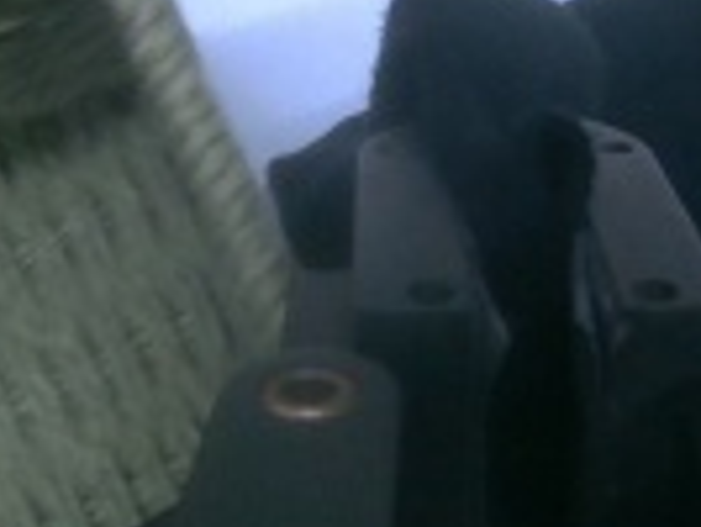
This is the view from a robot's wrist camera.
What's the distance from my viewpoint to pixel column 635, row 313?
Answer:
8.0 centimeters
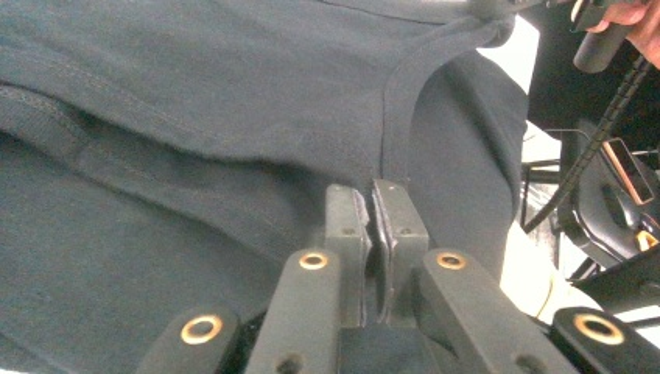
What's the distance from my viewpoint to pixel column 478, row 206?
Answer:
20.7 centimeters
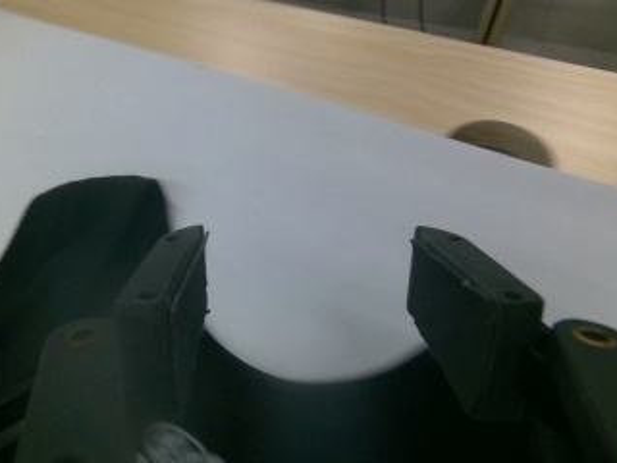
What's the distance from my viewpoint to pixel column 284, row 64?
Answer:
25.6 centimeters
